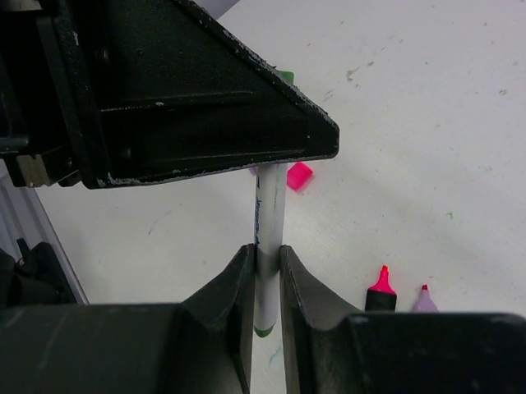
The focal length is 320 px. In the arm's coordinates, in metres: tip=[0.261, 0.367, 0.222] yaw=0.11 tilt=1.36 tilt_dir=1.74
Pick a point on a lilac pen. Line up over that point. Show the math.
Lilac pen: pixel (424, 304)
Where the gripper would land: (266, 240)
Offset right in the image ≈ 0.092 m
Offset up in the image ≈ -0.002 m
Image right, in the arm's axes = (cos(yaw), sin(yaw)) = (cos(0.11), sin(0.11)) = (0.994, 0.110)
Image up, in the arm's axes = (-sin(yaw), cos(yaw)) = (-0.110, 0.994)
Move = offset right × image right + offset up × image up = 0.092 × (0.994, 0.110) + (-0.002) × (-0.110, 0.994) = (0.092, 0.008) m
Goal = tip + move = (0.261, 0.367) + (0.092, 0.008) = (0.353, 0.375) m
Distance to move = √(0.092² + 0.008²) = 0.092 m
Lined up before moving (within 0.02 m)? 0.092 ≥ 0.02, so no
